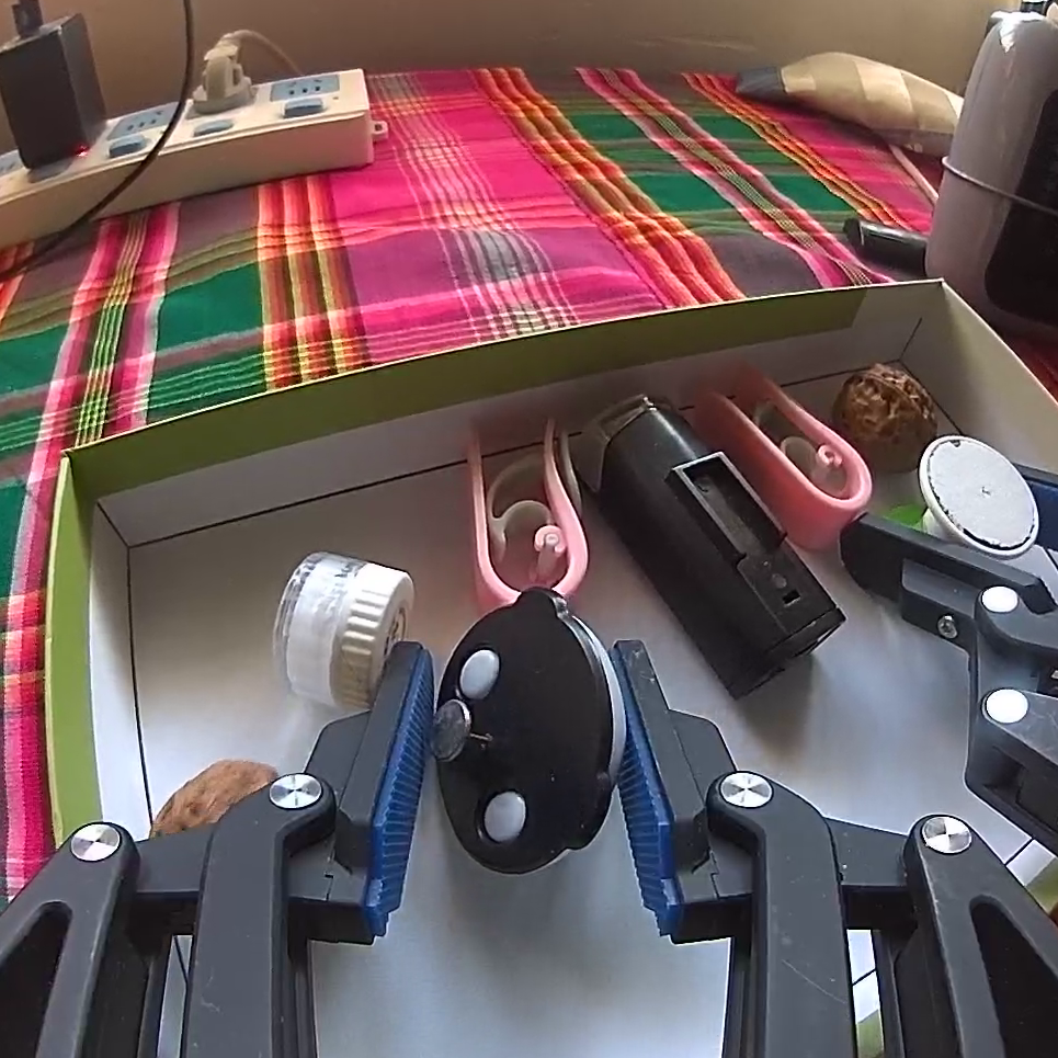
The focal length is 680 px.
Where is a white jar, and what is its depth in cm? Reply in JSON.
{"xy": [342, 624], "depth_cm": 10.7}
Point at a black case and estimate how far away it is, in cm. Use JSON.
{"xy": [716, 544], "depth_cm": 12.7}
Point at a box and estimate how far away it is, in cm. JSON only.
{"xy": [75, 577], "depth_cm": 10.6}
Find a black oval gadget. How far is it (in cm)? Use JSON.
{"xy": [524, 731], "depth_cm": 10.1}
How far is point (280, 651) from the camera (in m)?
0.108
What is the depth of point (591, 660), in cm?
9.8
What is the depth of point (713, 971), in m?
0.095
